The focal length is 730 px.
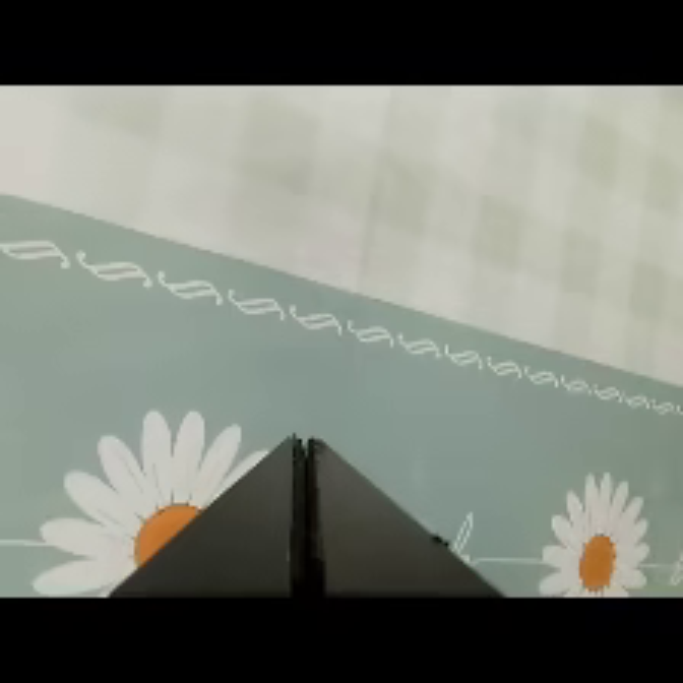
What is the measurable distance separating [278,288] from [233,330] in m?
0.03

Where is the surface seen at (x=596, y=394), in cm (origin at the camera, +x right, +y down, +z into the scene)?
(18.4, 2.8, 48.6)

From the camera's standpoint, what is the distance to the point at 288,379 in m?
0.35

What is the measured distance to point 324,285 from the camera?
36.5cm

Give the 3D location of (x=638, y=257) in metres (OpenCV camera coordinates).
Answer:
(0.221, -0.066, 0.506)

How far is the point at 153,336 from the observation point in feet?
1.04

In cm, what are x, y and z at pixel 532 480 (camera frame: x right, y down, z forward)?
(13.2, 7.9, 45.4)

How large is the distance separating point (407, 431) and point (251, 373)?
10.2 centimetres

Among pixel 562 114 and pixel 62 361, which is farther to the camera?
pixel 562 114

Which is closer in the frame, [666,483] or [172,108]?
[172,108]

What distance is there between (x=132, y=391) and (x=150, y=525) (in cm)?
5.9

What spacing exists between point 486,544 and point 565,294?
16.4 centimetres

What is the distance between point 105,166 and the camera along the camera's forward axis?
0.991ft

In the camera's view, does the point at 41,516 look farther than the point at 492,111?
No

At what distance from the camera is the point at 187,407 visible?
1.071ft

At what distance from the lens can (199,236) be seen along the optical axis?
0.33m

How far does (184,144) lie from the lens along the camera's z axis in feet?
1.05

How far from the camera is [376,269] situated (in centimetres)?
38.2

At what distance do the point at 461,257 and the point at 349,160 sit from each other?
0.298 feet

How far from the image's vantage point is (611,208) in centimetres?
48.7
